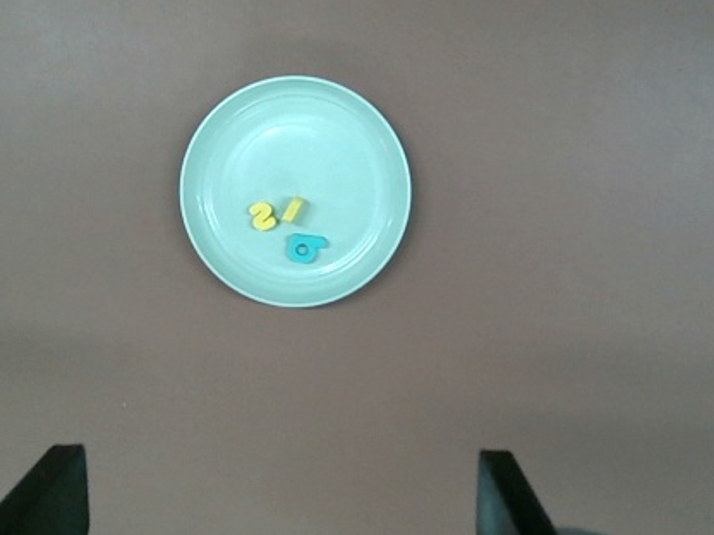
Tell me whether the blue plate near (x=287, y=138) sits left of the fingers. Yep
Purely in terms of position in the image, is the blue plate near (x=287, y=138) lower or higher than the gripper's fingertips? Higher
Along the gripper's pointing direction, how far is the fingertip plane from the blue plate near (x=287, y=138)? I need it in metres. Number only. 0.436
